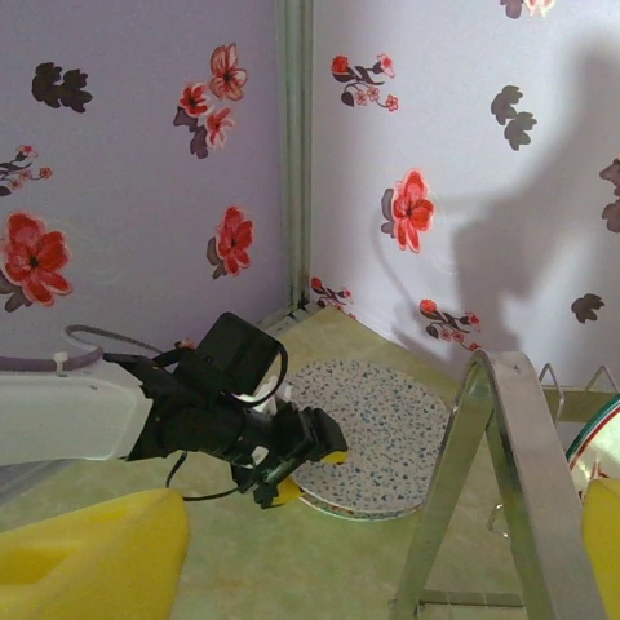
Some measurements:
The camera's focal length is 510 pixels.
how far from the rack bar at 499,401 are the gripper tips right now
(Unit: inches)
Distance is 5 in.
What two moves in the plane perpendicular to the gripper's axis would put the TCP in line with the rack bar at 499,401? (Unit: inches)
Move the gripper 2 in to the right and 2 in down.
